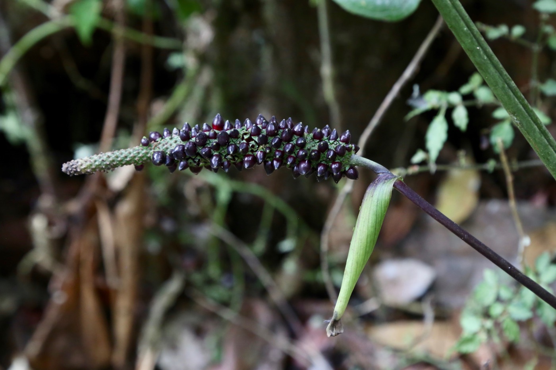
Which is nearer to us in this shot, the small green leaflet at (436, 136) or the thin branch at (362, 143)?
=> the small green leaflet
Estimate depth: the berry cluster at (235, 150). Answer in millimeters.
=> about 244 mm
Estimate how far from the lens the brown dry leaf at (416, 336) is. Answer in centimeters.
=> about 47.7 cm
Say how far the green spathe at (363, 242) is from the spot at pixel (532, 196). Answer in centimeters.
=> about 36.0 cm
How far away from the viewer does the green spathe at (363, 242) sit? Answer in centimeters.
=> about 23.4 cm
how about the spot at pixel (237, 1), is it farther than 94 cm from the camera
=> no
